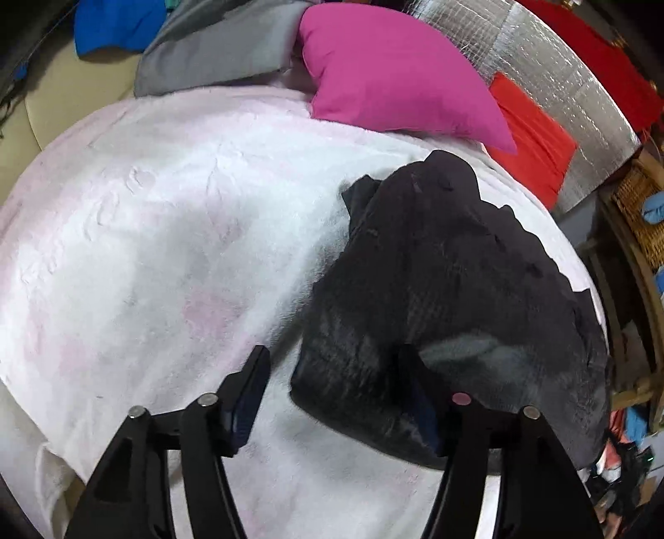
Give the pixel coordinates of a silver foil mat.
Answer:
(552, 70)

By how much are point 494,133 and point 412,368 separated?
0.461 meters

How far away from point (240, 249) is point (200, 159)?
0.377 feet

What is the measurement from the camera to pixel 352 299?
0.114 m

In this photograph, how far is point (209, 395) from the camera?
0.242ft

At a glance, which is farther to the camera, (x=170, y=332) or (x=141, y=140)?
(x=141, y=140)

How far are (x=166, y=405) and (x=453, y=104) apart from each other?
1.639 feet

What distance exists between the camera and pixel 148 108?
0.225 metres

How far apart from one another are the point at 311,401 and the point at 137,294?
0.130 meters

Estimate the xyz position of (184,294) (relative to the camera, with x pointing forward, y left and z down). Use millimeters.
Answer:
(142, 92, 7)

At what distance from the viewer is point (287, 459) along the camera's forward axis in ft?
0.383

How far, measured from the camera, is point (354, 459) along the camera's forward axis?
0.123 meters

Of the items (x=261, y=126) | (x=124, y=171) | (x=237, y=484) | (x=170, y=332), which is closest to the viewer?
(x=237, y=484)

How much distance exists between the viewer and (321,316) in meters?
0.108

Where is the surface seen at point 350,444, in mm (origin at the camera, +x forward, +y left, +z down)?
(126, -12, 92)

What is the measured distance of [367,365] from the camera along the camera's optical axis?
4.09 inches

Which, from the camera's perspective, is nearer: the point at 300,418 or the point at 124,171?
the point at 300,418

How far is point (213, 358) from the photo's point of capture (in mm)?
131
